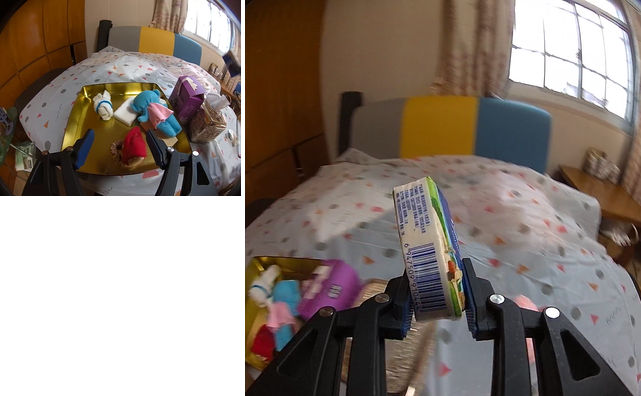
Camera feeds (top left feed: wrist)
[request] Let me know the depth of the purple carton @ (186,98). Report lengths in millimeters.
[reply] 190
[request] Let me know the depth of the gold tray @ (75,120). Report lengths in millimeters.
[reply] 241
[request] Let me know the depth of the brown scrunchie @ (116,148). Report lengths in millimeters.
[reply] 198
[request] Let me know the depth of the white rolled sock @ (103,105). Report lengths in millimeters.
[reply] 235
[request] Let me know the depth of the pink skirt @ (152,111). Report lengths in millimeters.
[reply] 203
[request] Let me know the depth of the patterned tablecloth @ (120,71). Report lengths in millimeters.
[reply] 487
